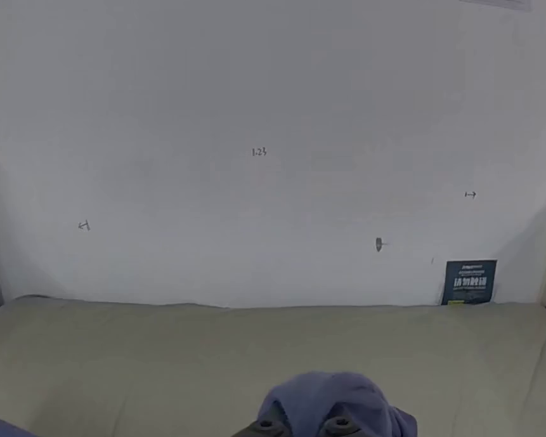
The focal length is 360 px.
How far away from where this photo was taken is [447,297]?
41.14 inches

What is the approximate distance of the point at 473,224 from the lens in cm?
96.9

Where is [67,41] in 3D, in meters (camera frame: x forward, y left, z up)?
(0.966, 0.667, 0.576)

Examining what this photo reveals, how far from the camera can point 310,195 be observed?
101.8 cm

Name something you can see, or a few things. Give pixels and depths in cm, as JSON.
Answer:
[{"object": "mattress", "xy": [362, 359], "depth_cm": 80.8}]

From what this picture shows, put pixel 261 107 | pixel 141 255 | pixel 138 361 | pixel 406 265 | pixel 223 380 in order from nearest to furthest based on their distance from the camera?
1. pixel 223 380
2. pixel 138 361
3. pixel 261 107
4. pixel 406 265
5. pixel 141 255

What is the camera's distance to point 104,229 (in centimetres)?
115.4

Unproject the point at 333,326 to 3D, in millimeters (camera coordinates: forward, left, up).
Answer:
(953, -166, -297)

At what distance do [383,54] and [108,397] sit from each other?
1.100 m

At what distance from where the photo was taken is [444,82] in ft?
2.827

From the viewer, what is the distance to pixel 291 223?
1.053 meters

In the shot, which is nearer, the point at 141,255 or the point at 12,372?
the point at 12,372

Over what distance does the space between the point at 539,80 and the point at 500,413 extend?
898mm

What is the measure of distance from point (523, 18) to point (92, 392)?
4.964 feet

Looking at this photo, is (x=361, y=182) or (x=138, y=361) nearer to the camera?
(x=138, y=361)

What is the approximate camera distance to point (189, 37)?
3.026 ft

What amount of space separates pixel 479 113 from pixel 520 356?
26.13 inches

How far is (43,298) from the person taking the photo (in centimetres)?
120.5
